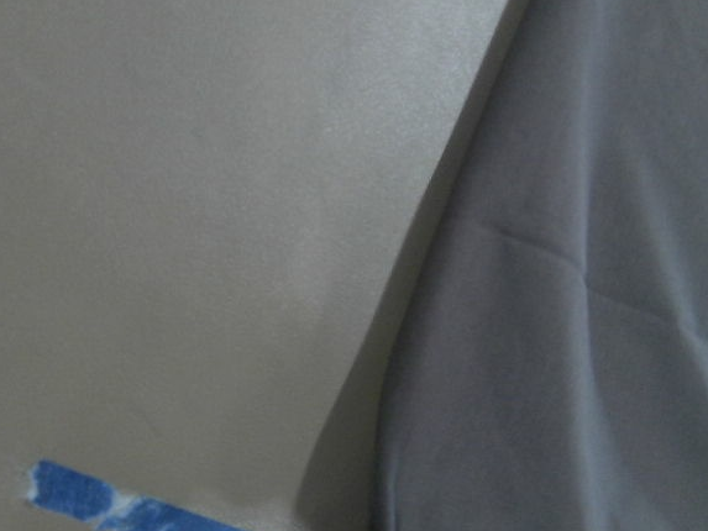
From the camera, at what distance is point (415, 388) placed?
0.172 m

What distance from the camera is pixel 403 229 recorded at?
0.170 m

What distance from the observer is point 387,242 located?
168mm

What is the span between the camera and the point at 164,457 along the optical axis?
144 mm

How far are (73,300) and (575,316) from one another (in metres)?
0.156

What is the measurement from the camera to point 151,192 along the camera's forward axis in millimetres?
140

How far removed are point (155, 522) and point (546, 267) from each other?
139 millimetres

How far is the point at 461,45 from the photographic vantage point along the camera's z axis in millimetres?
176

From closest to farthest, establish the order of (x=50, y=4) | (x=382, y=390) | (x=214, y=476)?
(x=50, y=4) → (x=214, y=476) → (x=382, y=390)

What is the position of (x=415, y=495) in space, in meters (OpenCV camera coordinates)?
(0.019, 0.070, 0.174)

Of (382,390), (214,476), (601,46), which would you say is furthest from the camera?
(601,46)

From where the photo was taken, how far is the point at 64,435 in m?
0.134

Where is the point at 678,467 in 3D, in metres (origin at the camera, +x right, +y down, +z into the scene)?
(0.127, 0.079, 0.226)

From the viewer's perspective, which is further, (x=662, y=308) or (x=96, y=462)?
(x=662, y=308)

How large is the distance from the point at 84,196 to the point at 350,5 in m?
0.088

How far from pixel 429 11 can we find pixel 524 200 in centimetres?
6.5

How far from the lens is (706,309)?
0.748ft

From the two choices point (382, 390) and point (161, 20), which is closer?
point (161, 20)

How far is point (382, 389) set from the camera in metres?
0.170

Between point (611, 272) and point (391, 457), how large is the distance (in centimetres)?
10.3

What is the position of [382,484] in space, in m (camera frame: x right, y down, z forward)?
(0.008, 0.064, 0.169)

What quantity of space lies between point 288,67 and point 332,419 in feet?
0.321

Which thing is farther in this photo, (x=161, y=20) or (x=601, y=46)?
(x=601, y=46)
